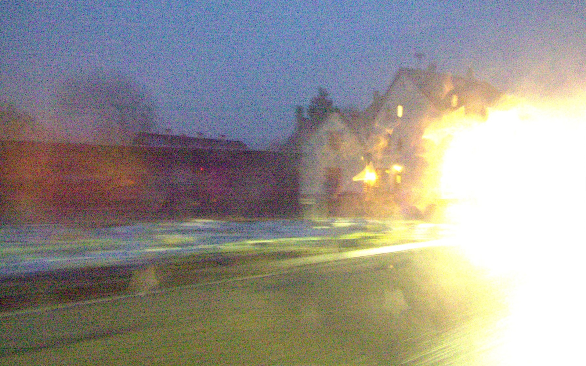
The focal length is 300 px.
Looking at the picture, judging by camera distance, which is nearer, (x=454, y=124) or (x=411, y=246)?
(x=411, y=246)

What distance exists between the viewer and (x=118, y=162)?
22.4m

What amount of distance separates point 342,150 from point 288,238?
20010 mm

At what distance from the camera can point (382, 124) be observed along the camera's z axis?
126ft

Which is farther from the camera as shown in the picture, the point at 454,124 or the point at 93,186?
the point at 454,124

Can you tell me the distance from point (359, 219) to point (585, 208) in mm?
16502

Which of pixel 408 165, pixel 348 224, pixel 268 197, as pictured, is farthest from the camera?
pixel 408 165

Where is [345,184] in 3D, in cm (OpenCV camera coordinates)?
(459, -10, 2736)

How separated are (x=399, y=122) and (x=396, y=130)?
3.09 feet

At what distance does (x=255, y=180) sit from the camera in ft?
83.0

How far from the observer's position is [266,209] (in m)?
25.6

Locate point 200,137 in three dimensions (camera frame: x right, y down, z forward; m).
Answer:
(-12.63, -6.16, 40.22)

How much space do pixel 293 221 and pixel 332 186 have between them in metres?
15.6

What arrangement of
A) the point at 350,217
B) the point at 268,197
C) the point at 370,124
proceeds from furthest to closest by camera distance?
the point at 370,124 → the point at 268,197 → the point at 350,217

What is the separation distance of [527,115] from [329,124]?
945 inches

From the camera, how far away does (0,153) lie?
2038 cm

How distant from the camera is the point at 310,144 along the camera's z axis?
2617cm

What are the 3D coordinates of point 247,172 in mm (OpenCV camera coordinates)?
(-3937, -1023, 25048)

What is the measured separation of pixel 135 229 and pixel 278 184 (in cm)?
1634

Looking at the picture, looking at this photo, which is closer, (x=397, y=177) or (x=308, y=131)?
(x=308, y=131)

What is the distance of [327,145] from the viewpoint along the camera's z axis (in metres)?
26.6

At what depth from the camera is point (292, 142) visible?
29058mm

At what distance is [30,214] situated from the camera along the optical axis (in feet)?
46.1
